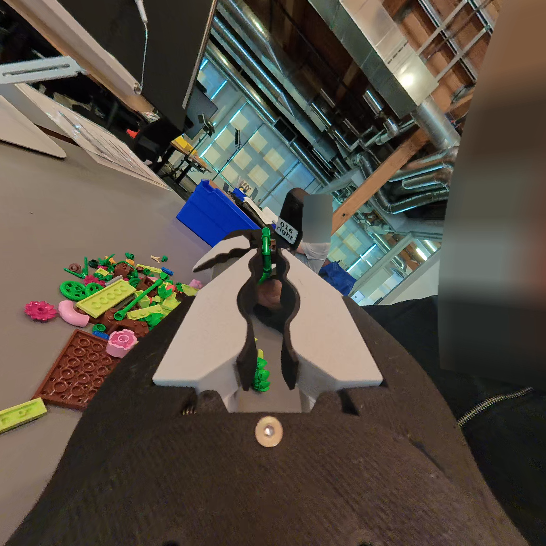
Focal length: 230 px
The camera is separated from the flat brown studded plate near <77, 371> by 0.13 m.
In camera coordinates, the blue plastic bin near <211, 213> has a depth of 0.52 m.
Along the camera's viewing axis, the grey-brown bench near <71, 213> is 0.24 m out.
The z-distance from the camera to the spot at pixel <411, 293> is 3.00 m.
From the lens, the spot at pixel <321, 123> is about 4.38 m away.
The 3D distance between the flat brown studded plate near <77, 371> and the blue plastic bin near <211, 213> comes to 0.43 m.
